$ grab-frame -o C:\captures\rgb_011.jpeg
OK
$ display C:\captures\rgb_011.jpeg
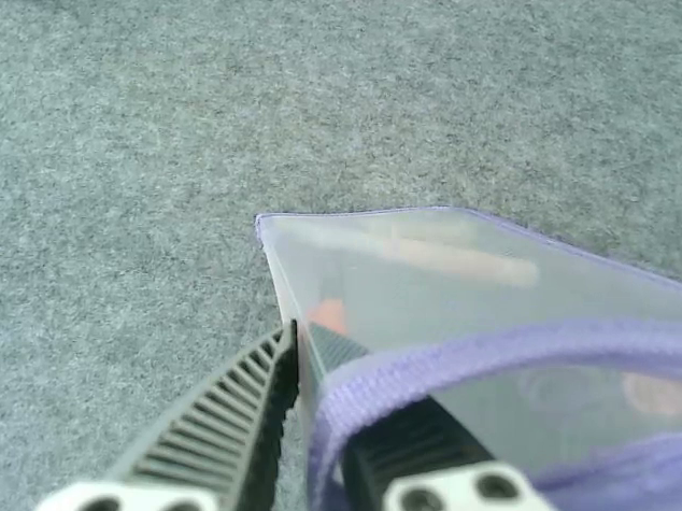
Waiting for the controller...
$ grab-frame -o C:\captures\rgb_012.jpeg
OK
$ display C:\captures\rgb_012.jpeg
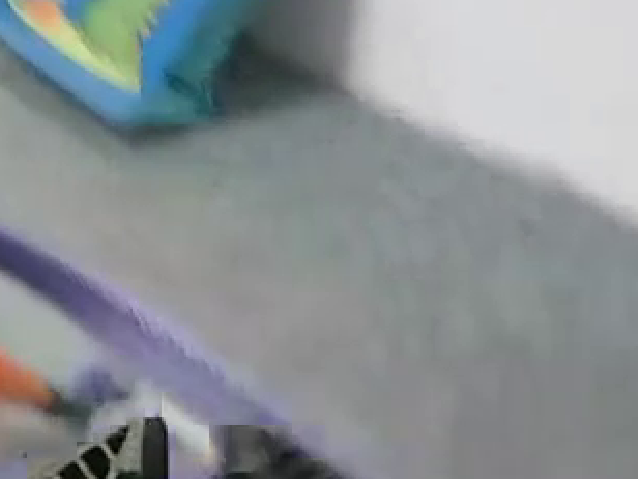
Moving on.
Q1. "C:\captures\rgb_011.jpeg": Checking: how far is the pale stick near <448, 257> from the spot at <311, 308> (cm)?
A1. About 8.1cm.

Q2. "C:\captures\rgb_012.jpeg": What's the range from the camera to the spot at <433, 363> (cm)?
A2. 40.1cm, roughly.

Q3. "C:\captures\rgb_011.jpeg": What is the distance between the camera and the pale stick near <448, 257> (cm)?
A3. Depth: 26.8cm.

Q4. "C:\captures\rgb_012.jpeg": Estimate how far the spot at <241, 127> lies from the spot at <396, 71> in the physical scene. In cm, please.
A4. The distance is about 11.9cm.

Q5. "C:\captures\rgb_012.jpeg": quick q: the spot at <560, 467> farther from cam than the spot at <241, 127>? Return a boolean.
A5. false

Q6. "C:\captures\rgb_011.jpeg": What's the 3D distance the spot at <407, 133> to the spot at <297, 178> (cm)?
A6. Somewhere around 7.8cm.

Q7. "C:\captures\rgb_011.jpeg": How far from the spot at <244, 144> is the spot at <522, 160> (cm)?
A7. roughly 17.7cm

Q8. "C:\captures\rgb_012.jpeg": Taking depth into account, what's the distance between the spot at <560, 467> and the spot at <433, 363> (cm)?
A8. 6.8cm or so.

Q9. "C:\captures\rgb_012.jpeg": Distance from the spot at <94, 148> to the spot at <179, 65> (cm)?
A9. It comes to 7.4cm.

